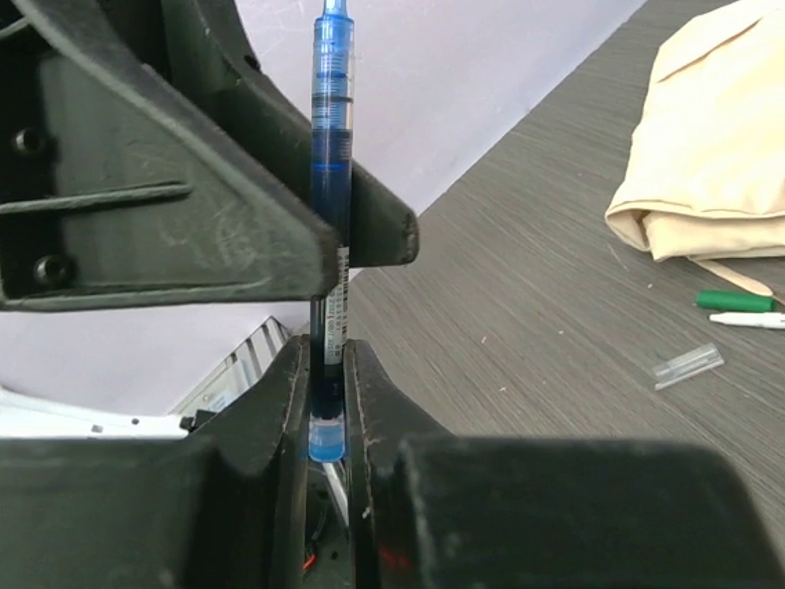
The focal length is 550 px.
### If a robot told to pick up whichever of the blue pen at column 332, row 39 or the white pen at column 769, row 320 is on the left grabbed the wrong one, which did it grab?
the white pen

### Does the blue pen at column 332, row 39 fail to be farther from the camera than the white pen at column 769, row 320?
yes

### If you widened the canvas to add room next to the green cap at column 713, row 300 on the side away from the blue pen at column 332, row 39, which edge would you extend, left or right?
right

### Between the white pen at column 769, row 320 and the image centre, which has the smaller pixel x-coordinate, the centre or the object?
the centre

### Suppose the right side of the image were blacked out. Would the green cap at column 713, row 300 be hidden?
yes

